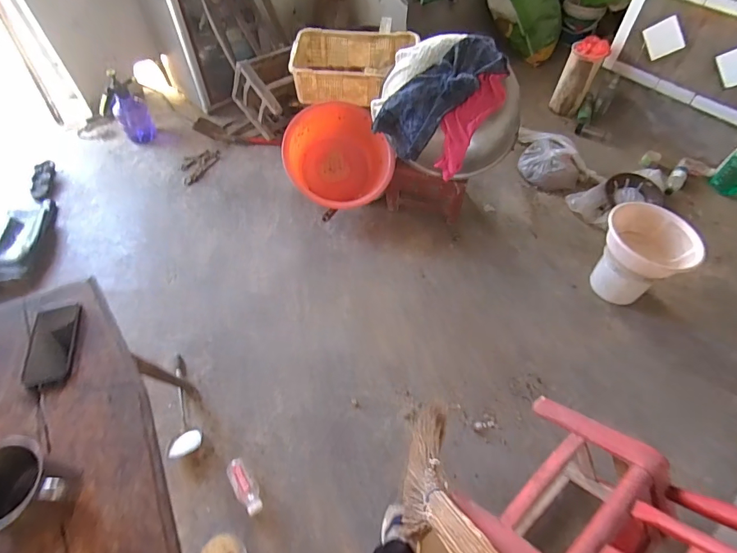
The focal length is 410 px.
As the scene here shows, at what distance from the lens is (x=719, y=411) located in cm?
136.4

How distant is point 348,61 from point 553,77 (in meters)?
1.382

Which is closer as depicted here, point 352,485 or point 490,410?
point 352,485

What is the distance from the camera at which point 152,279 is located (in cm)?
162.0

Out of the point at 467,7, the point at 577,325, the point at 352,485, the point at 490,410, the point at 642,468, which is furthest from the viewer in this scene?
the point at 467,7

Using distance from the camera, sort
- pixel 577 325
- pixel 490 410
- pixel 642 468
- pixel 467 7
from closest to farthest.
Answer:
pixel 642 468, pixel 490 410, pixel 577 325, pixel 467 7

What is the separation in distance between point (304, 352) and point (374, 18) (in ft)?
6.448

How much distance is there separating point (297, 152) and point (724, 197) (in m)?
1.932

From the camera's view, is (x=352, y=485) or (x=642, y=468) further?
(x=352, y=485)

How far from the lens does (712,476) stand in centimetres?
129.1

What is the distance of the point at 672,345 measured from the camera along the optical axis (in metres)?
1.537

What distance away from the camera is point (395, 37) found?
1807 millimetres

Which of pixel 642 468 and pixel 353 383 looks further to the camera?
pixel 353 383

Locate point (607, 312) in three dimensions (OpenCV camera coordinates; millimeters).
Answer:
(879, 129, 1522)

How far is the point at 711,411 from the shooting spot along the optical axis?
53.56 inches

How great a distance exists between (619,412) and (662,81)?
159.9 cm

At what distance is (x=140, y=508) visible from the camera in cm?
62.7

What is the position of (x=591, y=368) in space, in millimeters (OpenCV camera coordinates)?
(743, 301, 1382)

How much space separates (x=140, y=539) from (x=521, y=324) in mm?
1283

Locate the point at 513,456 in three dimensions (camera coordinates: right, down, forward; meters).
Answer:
(0.430, 0.530, 1.246)

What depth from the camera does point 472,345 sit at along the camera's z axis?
1.489 metres

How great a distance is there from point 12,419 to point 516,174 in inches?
77.82

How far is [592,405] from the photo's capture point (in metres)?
1.341
